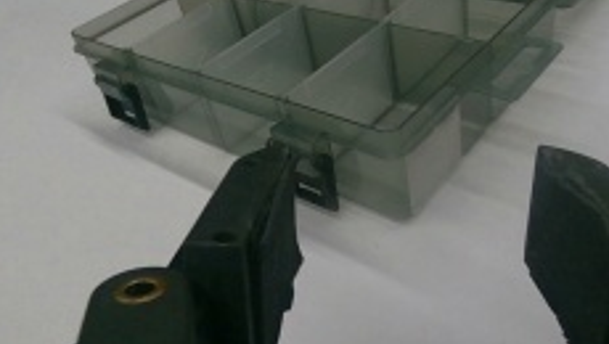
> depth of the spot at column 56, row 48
0.385 metres.
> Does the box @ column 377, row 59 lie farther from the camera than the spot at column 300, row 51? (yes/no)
No.
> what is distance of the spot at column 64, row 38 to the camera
0.398 metres.
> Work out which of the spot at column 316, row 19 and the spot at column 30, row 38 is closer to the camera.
The spot at column 316, row 19.
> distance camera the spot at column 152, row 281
0.073 metres.
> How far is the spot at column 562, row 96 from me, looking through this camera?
0.239 metres.
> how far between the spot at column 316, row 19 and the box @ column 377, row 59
0.041 metres.
